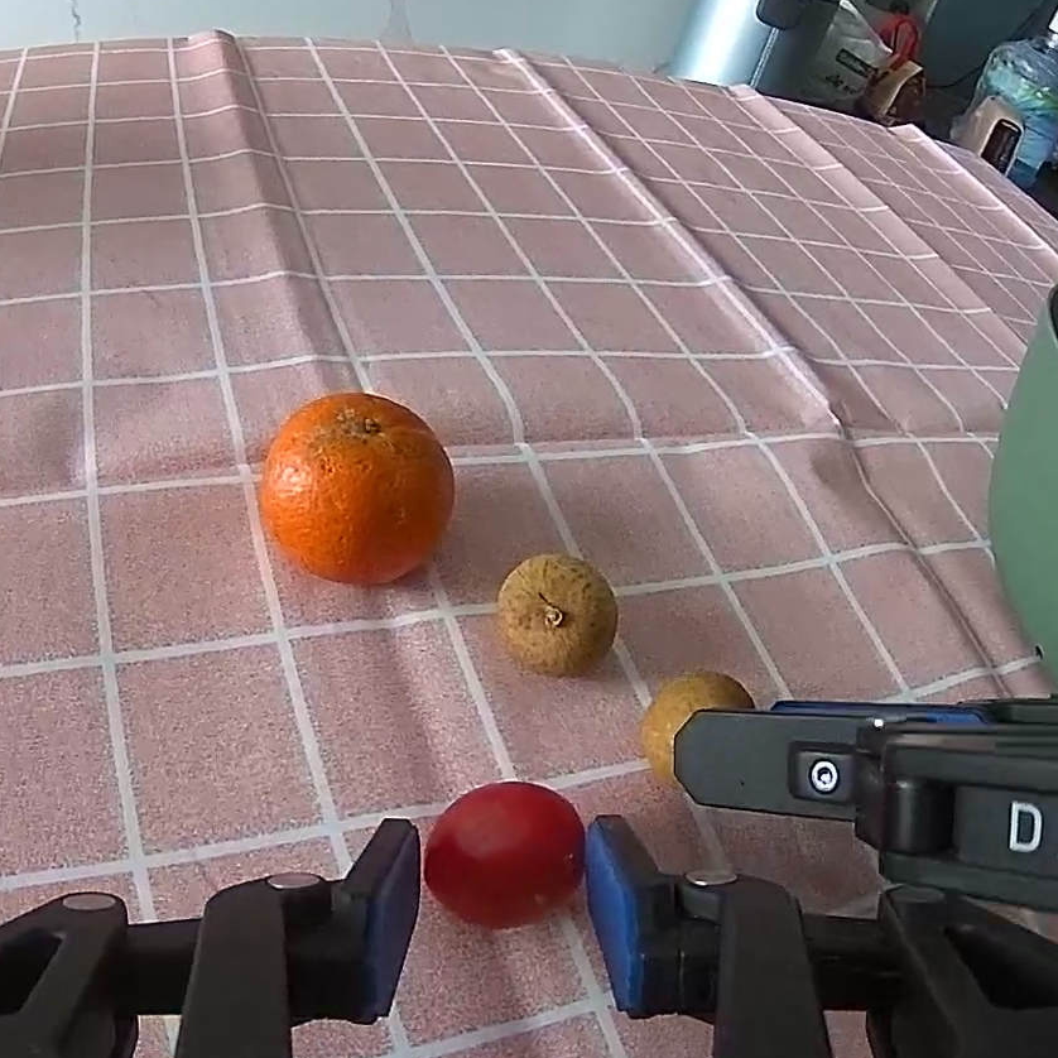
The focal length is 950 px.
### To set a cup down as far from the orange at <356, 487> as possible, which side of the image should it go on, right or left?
Right

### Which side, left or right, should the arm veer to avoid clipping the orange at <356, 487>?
Right

